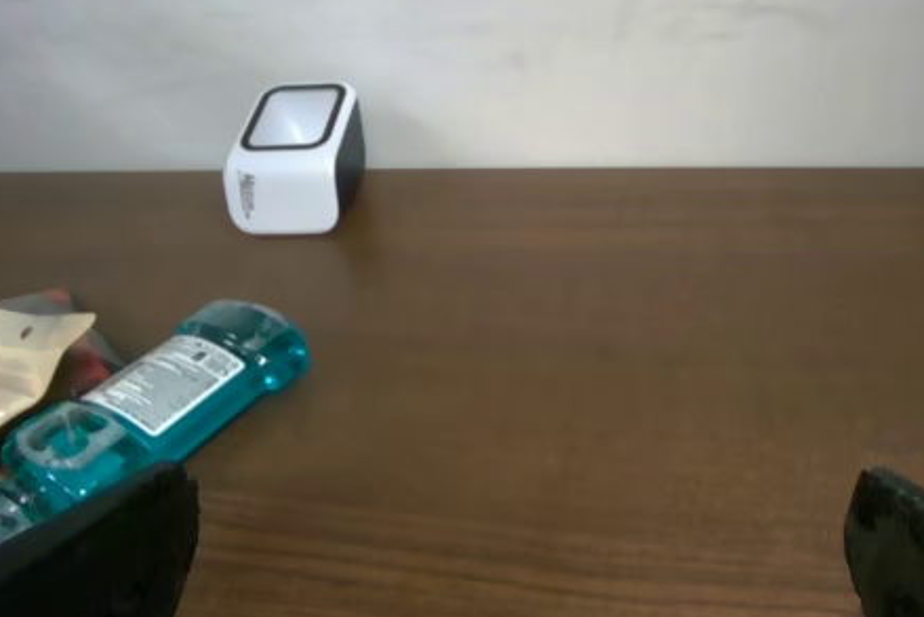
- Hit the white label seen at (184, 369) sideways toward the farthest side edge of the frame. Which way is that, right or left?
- right
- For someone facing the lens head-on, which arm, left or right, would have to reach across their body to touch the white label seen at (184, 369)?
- left
